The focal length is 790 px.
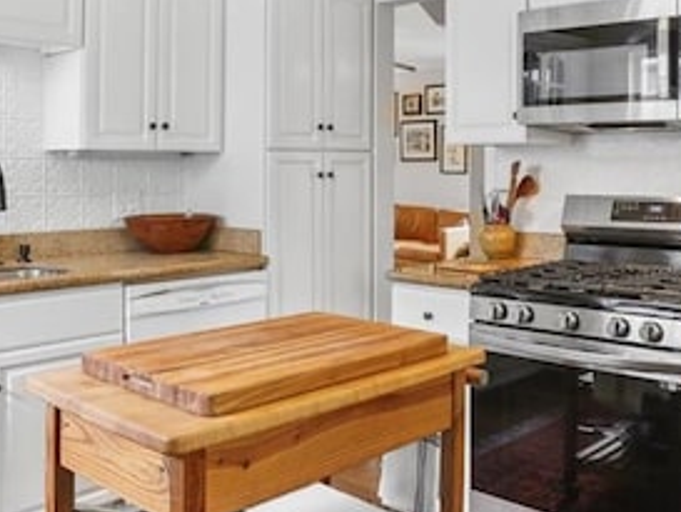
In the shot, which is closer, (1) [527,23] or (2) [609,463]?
(2) [609,463]

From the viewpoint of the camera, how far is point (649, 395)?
2174 mm

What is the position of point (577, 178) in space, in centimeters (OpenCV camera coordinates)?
(97, -31, 309)

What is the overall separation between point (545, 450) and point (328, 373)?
1.30 meters

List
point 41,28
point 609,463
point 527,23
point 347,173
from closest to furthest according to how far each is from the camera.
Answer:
1. point 609,463
2. point 527,23
3. point 41,28
4. point 347,173

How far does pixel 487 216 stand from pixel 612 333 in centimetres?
120

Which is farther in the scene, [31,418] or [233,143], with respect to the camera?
[233,143]

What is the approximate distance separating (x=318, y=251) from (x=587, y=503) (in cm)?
182

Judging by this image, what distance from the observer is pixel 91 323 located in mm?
3075

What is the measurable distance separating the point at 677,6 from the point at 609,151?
75 centimetres

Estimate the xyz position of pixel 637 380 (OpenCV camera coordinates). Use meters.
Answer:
(0.85, 0.36, 2.19)

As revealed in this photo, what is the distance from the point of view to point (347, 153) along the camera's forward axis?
3.89 meters

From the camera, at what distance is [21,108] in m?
3.58

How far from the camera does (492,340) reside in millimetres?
2565

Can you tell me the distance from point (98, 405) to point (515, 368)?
58.5 inches

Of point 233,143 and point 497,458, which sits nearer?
point 497,458

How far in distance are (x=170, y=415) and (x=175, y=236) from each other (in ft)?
8.22

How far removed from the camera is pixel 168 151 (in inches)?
150

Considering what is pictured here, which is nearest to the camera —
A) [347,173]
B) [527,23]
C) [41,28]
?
[527,23]

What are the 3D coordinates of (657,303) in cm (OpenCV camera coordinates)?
(89, 14, 213)

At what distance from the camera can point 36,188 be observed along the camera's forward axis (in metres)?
3.65

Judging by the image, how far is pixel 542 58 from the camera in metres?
2.74

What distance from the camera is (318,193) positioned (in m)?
3.79
